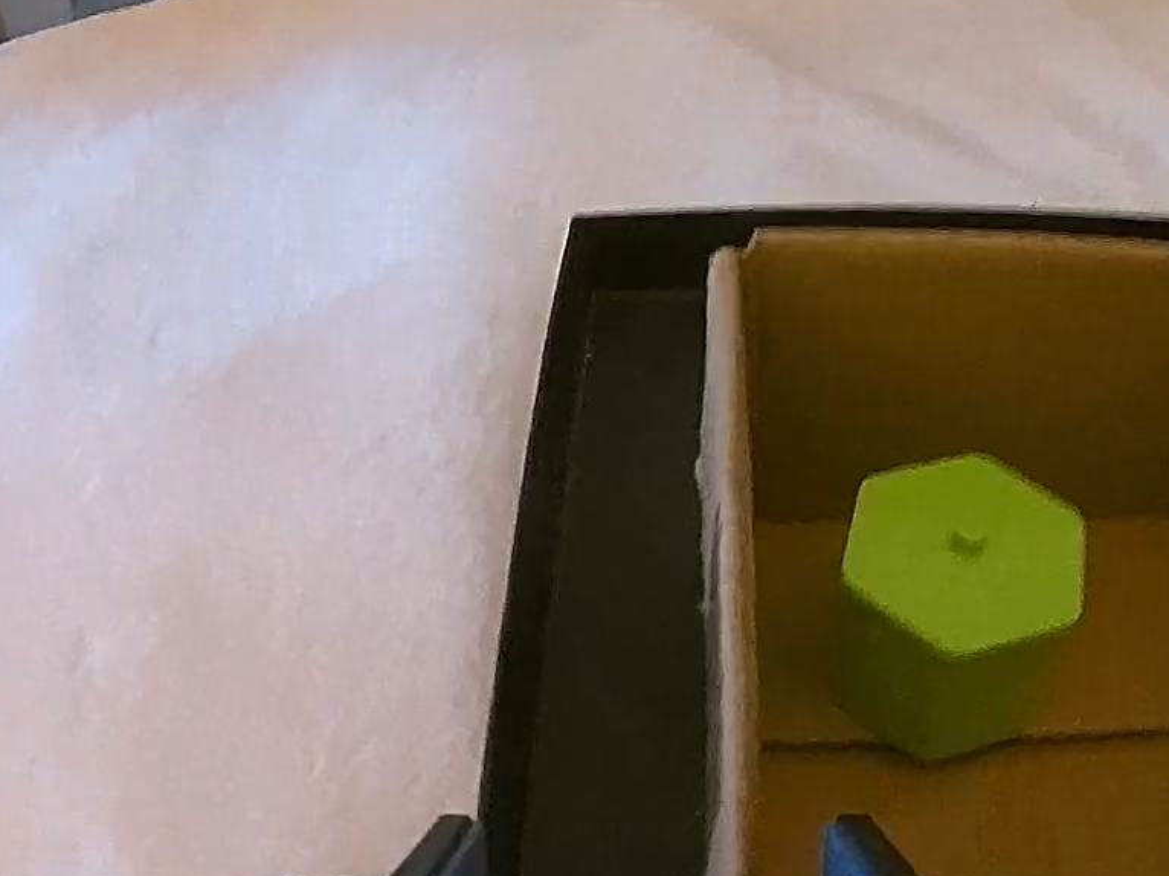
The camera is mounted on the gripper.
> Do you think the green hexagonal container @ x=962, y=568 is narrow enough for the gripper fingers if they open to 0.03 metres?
nope
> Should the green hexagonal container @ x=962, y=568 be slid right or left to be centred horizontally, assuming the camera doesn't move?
left
